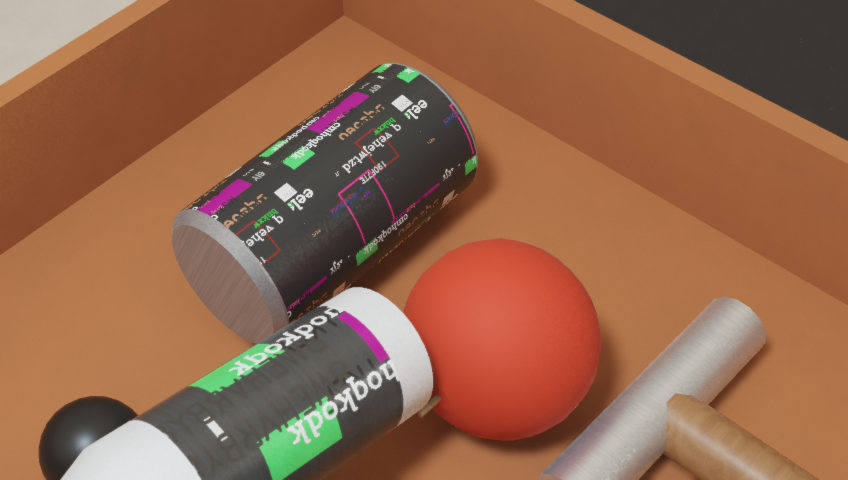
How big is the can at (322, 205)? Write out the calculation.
Actual size ≈ 13.3 cm
Edges: (199, 297), (458, 105)
Size in the image = sqrt((458 - 199)^2 + (297 - 105)^2) = 322 px
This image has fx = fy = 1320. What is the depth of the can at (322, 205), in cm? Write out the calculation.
Depth = focal length * actual size / size in the image = 1320 * 13.3 / 322 = 54.5 cm
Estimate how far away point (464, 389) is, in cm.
46.4
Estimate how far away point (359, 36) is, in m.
0.669
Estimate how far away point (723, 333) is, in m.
0.508
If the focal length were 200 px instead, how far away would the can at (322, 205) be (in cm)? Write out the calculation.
Depth = focal length * actual size / size in the image = 200 * 13.3 / 322 = 8.3 cm
